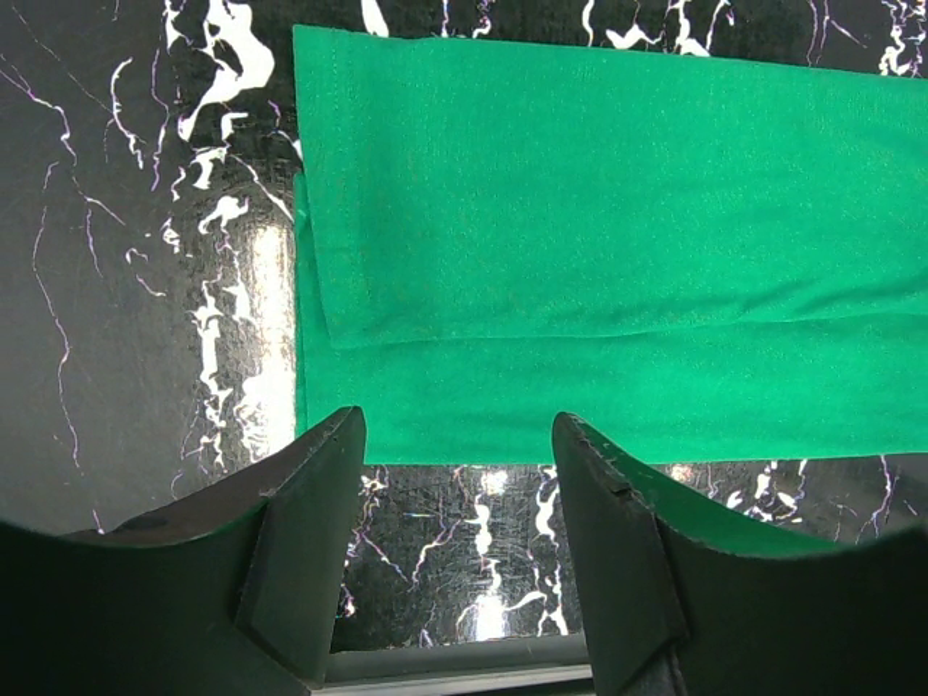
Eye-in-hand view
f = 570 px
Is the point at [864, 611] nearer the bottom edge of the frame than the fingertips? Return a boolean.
True.
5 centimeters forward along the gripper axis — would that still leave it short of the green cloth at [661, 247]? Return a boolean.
True
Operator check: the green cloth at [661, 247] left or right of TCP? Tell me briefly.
To center on the green cloth at [661, 247], the arm must translate right.
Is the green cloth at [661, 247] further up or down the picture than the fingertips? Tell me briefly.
The green cloth at [661, 247] is further up in the picture.
